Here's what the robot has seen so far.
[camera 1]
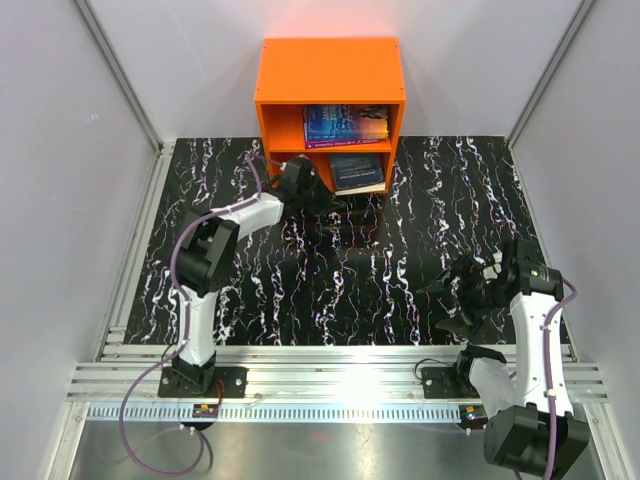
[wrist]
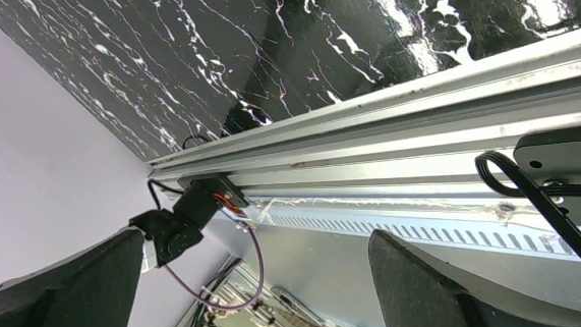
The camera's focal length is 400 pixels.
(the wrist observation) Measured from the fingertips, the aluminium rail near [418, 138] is 18 centimetres away.
